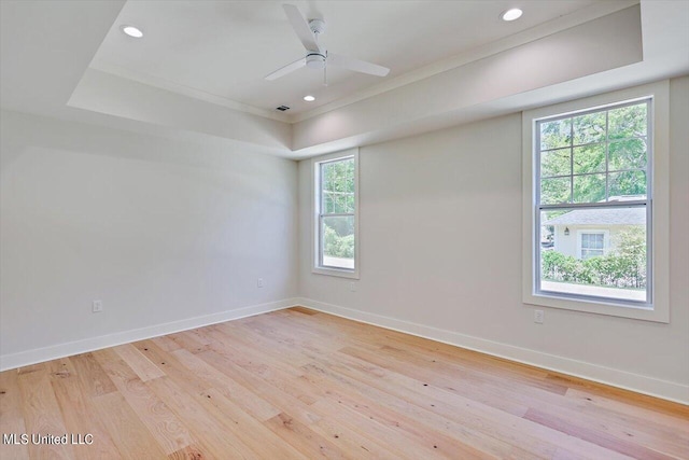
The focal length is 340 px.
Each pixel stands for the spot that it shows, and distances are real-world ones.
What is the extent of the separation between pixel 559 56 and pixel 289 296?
14.7 ft

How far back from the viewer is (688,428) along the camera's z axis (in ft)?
7.05

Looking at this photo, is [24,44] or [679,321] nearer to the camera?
[24,44]

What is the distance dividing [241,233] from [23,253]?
2.26 meters

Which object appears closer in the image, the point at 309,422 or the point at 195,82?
the point at 309,422

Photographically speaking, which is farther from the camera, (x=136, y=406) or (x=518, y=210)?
(x=518, y=210)

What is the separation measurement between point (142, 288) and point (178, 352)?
0.98m

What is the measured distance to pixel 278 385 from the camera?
9.04 feet

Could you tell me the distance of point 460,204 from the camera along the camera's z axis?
3.64 meters

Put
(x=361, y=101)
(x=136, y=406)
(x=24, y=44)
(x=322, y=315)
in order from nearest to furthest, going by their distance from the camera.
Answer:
1. (x=24, y=44)
2. (x=136, y=406)
3. (x=361, y=101)
4. (x=322, y=315)

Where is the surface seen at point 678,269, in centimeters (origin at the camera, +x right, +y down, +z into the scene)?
(244, 29, 249)

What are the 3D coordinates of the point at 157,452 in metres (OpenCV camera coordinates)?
(-1.06, 1.27, 1.94)

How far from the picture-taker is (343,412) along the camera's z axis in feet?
7.77

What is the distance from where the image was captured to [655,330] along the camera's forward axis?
102 inches

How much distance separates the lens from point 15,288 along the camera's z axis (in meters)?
3.17

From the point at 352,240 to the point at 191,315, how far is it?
2.32m

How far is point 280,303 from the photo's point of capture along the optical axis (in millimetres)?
5285

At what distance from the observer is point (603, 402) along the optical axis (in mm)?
2475

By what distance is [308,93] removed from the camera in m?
3.94

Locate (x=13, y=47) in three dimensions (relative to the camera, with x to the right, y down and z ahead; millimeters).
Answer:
(-1961, -1078, 2023)

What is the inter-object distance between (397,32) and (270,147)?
7.97 feet

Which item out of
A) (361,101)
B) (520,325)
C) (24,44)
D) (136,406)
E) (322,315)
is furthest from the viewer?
(322,315)

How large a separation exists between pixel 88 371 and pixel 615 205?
4.69 meters
